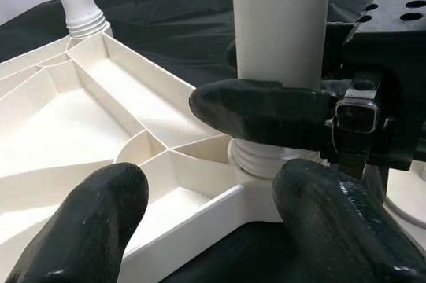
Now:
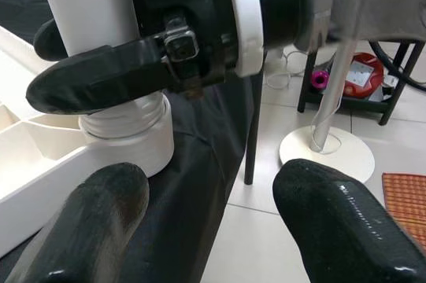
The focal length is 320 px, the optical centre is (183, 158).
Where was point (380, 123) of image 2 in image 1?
out of view
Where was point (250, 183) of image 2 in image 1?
hidden
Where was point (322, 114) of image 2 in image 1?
out of view
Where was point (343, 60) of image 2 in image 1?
out of view
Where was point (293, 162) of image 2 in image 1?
on the gripper
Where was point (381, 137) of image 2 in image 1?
out of view
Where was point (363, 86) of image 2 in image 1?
out of view
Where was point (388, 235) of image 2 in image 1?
on the gripper
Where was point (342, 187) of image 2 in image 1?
on the gripper
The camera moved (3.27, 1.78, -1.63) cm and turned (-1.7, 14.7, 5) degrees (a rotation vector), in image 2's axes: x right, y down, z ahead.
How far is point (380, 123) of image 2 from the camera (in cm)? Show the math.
Same point in image 1: out of view, so can't triangulate
Estimated depth: about 99.8 cm
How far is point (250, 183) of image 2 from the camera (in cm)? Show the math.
Same point in image 1: hidden, so can't triangulate
Estimated depth: about 89.4 cm
